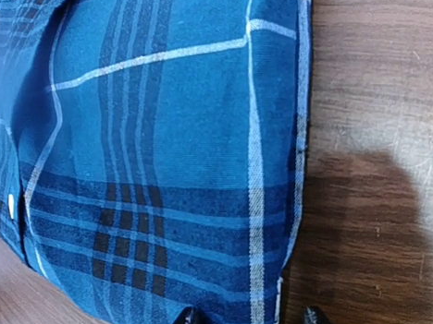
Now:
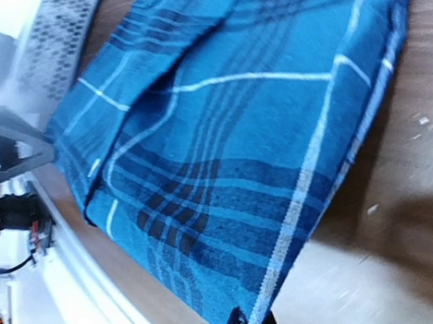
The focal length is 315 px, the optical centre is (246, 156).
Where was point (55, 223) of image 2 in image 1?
out of view
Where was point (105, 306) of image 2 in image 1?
out of view
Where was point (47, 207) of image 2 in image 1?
out of view
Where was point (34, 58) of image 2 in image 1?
out of view
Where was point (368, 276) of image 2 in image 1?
out of view
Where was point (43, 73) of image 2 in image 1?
out of view
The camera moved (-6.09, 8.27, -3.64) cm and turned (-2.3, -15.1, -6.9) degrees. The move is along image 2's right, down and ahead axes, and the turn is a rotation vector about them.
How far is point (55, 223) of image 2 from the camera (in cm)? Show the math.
Match in image 1: out of view, so can't triangulate
Depth by eye ≈ 40.9 cm
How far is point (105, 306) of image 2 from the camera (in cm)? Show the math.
Match in image 1: out of view, so can't triangulate
Depth by eye ≈ 28.8 cm
